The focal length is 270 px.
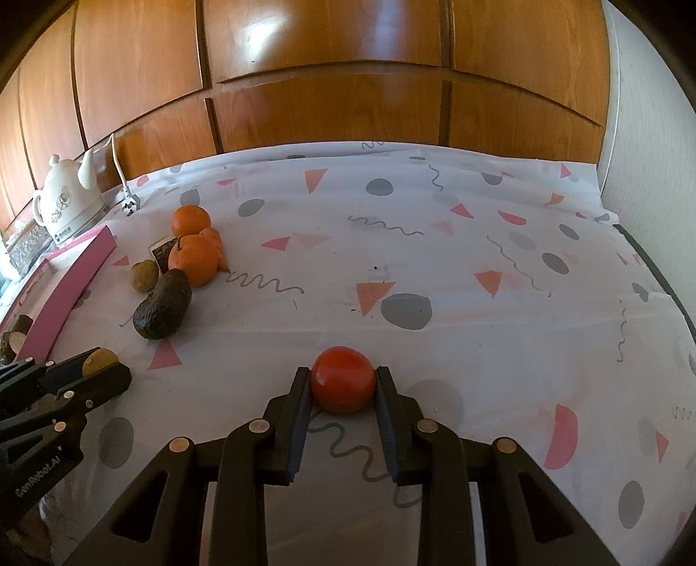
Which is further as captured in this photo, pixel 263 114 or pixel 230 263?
pixel 263 114

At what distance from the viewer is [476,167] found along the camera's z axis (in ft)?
1.068

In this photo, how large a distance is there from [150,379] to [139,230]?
23.0 centimetres

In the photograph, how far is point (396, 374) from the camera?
4.86 inches

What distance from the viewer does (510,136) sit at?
32.3cm

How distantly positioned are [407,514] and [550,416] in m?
0.085

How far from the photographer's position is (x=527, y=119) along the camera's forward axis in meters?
0.291

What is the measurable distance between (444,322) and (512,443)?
88 mm

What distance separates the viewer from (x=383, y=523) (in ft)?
0.244

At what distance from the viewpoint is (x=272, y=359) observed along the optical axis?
0.432ft

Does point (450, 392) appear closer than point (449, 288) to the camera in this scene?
Yes

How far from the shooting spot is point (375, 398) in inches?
4.28

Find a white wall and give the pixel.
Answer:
(631,153)

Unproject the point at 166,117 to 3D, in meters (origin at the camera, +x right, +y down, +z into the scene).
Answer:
(-0.321, -0.340, 0.321)

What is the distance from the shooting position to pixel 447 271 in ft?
0.579

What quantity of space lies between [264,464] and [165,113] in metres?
0.553

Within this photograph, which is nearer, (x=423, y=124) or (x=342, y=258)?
(x=342, y=258)

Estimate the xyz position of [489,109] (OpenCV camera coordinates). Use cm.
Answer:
(23.9, -31.3, 29.9)

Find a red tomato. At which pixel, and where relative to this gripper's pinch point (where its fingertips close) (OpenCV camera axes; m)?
(342,379), offset (-0.001, -0.006, -0.025)
